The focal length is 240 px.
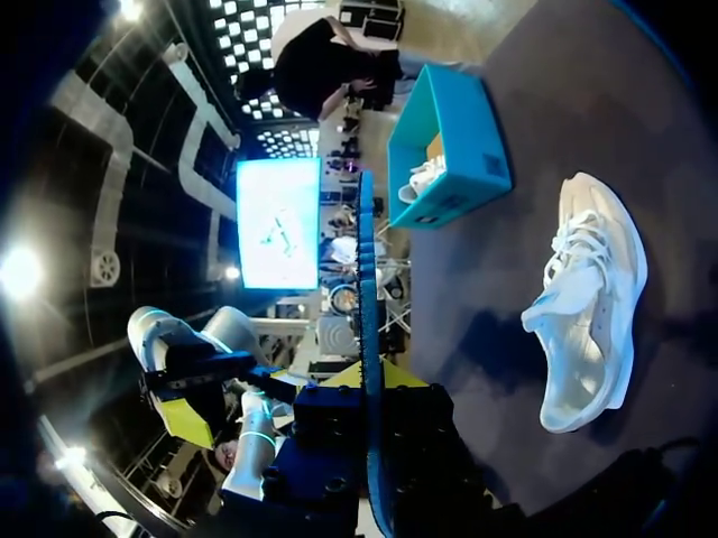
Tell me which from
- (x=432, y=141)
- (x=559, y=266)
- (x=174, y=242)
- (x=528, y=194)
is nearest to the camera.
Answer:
(x=559, y=266)

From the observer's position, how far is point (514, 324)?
1.191 ft

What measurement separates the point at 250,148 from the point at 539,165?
751.4 cm

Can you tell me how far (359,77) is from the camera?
0.801m

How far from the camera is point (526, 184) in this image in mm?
320

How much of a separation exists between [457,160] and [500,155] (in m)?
0.112

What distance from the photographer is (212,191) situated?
15.756ft

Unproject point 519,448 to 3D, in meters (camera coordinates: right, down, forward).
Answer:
(0.264, 0.315, 0.280)

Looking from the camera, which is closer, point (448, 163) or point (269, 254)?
point (448, 163)

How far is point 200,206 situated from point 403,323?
17.625 ft

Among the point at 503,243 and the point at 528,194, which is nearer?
the point at 528,194

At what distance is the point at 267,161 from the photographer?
1.406 metres

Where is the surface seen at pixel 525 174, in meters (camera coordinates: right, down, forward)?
(0.258, -0.173, 0.317)

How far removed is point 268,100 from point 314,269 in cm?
616.2

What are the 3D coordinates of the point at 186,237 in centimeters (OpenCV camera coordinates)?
(-433.7, -88.9, 413.8)

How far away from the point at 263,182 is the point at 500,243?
1.603 metres

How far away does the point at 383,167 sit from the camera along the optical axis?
447.4 centimetres

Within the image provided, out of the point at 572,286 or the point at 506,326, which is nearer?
the point at 572,286

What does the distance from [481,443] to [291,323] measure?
6213mm

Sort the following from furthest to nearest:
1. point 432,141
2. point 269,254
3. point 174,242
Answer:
point 174,242 > point 269,254 > point 432,141

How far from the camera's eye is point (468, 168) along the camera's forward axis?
336mm

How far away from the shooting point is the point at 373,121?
5.196m

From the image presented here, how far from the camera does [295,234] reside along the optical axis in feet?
5.517
